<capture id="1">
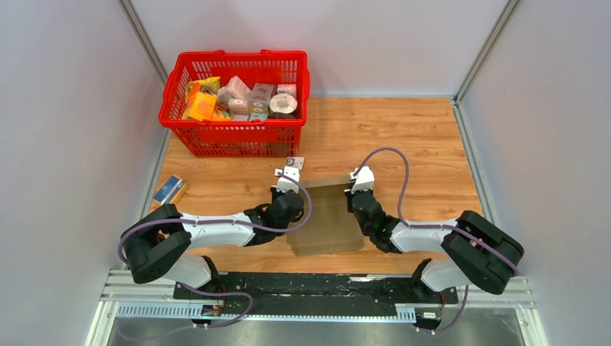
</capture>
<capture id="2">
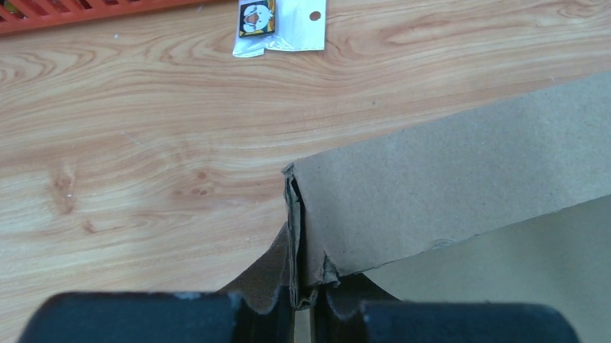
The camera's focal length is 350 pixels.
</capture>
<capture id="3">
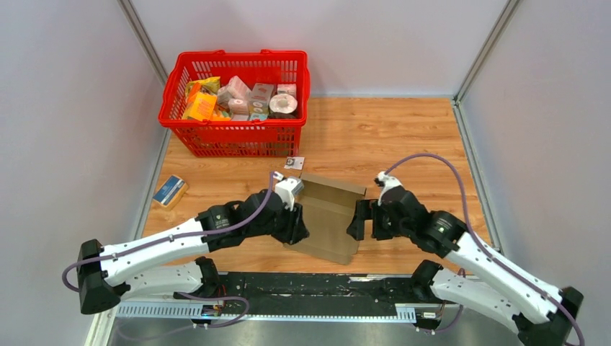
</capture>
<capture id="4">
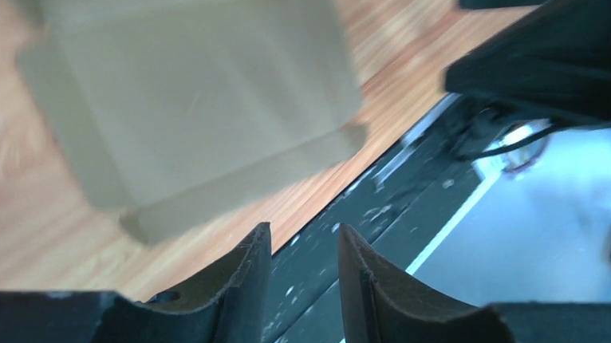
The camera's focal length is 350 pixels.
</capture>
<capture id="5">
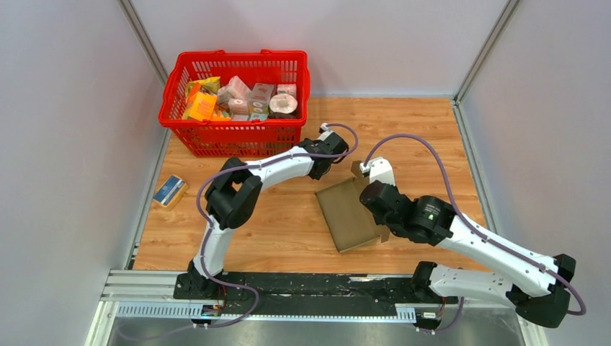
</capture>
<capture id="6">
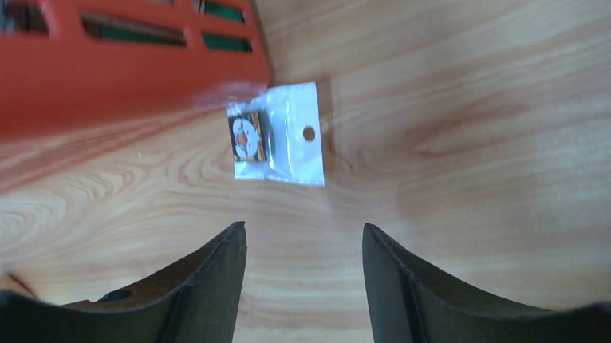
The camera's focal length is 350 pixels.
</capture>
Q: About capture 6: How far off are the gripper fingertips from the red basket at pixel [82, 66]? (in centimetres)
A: 9.7
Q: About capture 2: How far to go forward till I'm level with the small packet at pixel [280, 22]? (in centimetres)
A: 16.2
